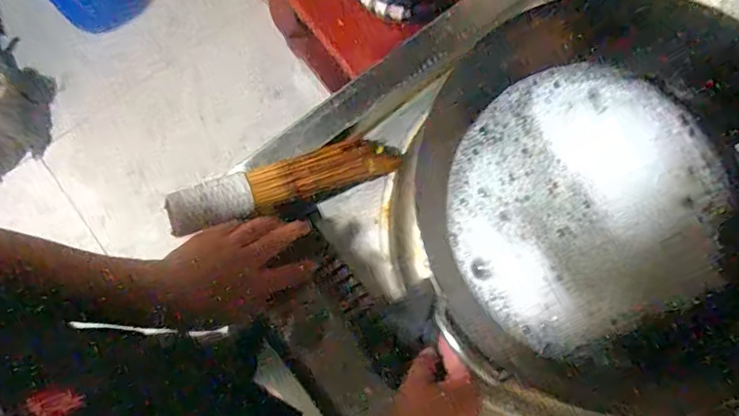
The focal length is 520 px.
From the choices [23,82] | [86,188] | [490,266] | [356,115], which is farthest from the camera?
[86,188]

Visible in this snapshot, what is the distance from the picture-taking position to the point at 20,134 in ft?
4.943

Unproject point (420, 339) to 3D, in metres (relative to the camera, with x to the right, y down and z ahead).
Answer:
(0.051, 0.132, 0.525)

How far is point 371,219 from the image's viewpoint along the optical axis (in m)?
0.708

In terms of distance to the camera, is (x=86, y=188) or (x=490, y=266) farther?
(x=86, y=188)

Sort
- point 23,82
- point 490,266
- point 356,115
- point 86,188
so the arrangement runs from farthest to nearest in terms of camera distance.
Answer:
point 86,188
point 23,82
point 356,115
point 490,266

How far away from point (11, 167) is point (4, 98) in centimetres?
20.4

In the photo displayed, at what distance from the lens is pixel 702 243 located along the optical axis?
0.550 meters

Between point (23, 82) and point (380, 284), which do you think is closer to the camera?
point (380, 284)

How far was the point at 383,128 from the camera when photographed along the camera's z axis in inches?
28.84

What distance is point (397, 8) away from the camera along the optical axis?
3.311ft

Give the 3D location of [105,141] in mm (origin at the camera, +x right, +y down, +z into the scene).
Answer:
(-831, -210, 1645)

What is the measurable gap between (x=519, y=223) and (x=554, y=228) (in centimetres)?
3.8

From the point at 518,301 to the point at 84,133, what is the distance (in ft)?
4.948

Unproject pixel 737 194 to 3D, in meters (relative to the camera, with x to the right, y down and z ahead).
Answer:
(0.391, -0.014, 0.556)

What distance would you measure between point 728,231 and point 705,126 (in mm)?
119

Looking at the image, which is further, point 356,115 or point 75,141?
point 75,141

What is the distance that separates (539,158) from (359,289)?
245mm

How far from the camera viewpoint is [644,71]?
592 millimetres

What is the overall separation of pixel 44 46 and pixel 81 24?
0.423 ft

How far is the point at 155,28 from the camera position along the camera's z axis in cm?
164.1

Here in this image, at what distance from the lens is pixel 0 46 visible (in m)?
1.575

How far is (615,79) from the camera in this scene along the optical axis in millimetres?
594
